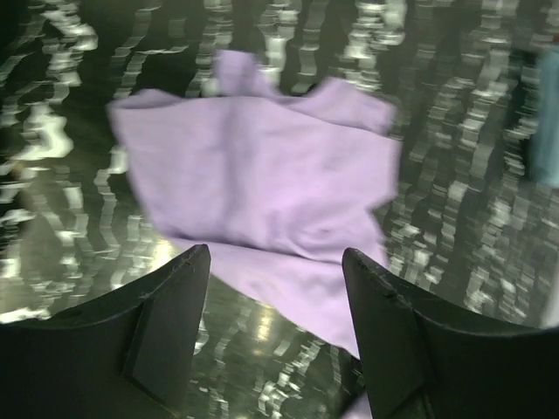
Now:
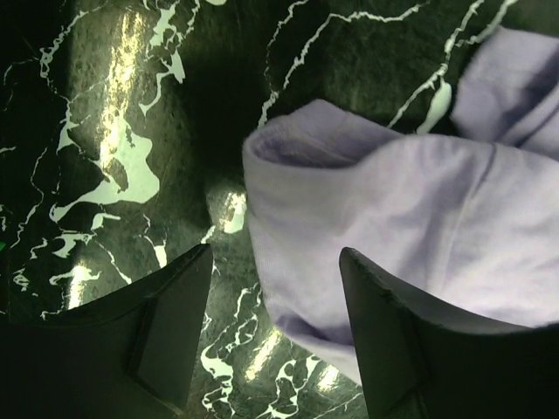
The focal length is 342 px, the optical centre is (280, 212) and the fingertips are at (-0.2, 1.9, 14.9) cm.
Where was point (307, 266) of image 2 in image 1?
[169, 189]
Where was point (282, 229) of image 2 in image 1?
[148, 160]
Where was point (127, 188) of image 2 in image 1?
[51, 149]
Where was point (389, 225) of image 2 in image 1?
[208, 155]
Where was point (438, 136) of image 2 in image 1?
[213, 98]
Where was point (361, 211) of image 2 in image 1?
[188, 145]
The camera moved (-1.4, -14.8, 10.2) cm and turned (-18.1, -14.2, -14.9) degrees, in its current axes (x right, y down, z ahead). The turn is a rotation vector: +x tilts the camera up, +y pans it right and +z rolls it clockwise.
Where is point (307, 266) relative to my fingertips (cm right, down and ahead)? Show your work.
Same point in image 1: (169, 189)
Lens distortion: small
With the camera's turn undone = (169, 189) rotated by (18.1, 14.2, 14.9) degrees = (276, 60)
Parallax in y = 60 - 266 = -206 px
Pixels from centre = 60 - 212 = -152 px
Depth = (focal length * move down - pixels from centre * move ahead) / parallax = (342 * (-14.8) - (-152) * 10.2) / (-206) = (-5061.6 - (-1550.4)) / (-206) = -3511.2 / (-206) = 17.0 cm
Right of the camera = (x - centre x) * depth / focal length = (307 - 280) * 17.0 / 342 = 1.3 cm
Down from the camera = (y - centre y) * depth / focal length = (266 - 212) * 17.0 / 342 = 2.7 cm
From the fingertips = (right, down, depth) - fingertips = (1.3, 2.7, 17.0) - (-0.2, 1.9, 14.9) = (1.5, 0.8, 2.1) cm
Between the fingers? no
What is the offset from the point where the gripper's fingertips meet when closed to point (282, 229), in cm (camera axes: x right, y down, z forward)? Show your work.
Same point in image 1: (148, 160)
Lens distortion: small
With the camera's turn undone = (148, 160) rotated by (18.1, 14.2, 14.9) degrees = (262, 23)
Parallax in y = 23 - 229 = -206 px
Pixels from centre = 23 - 212 = -189 px
Depth = (focal length * move down - pixels from centre * move ahead) / parallax = (342 * (-14.8) - (-189) * 10.2) / (-206) = (-5061.6 - (-1927.8)) / (-206) = -3133.8 / (-206) = 15.2 cm
Right of the camera = (x - centre x) * depth / focal length = (282 - 280) * 15.2 / 342 = 0.1 cm
Down from the camera = (y - centre y) * depth / focal length = (229 - 212) * 15.2 / 342 = 0.8 cm
From the fingertips = (right, down, depth) - fingertips = (0.1, 0.8, 15.2) - (-0.2, 1.9, 14.9) = (0.3, -1.1, 0.3) cm
Between the fingers? maybe
